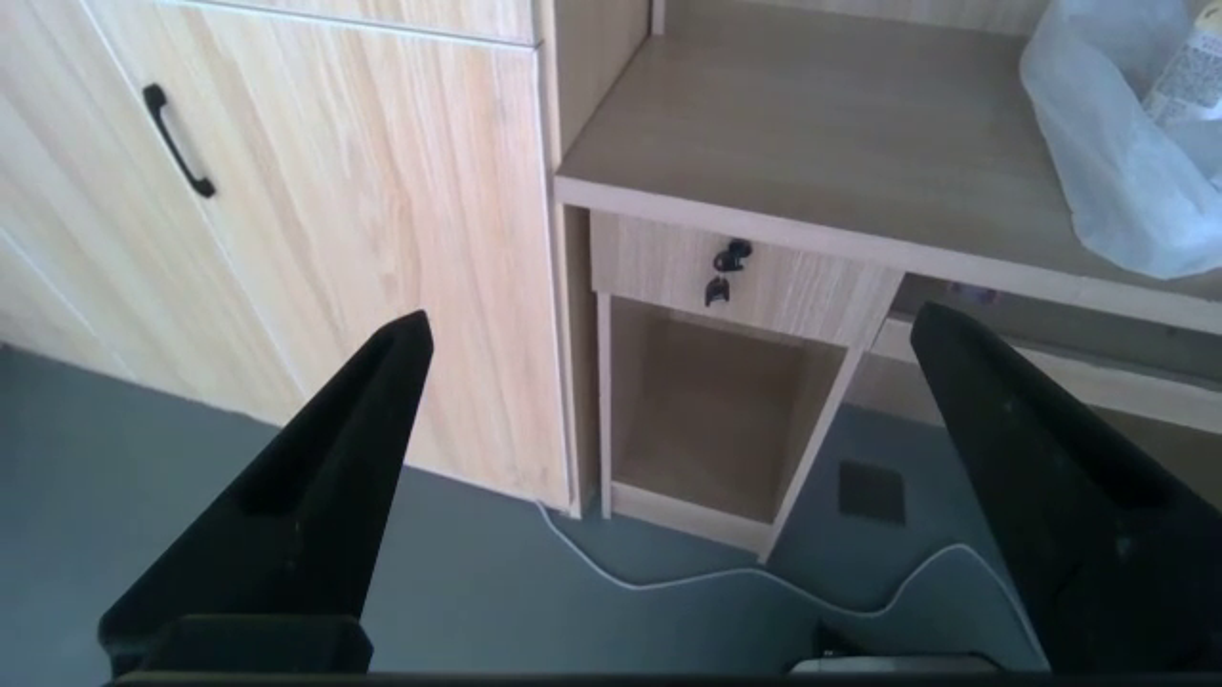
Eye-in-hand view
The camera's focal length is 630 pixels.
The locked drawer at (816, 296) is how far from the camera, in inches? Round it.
23 inches
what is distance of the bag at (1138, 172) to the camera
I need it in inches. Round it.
19 inches
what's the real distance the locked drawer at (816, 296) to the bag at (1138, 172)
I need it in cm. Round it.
25 centimetres
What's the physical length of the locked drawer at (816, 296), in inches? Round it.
11 inches
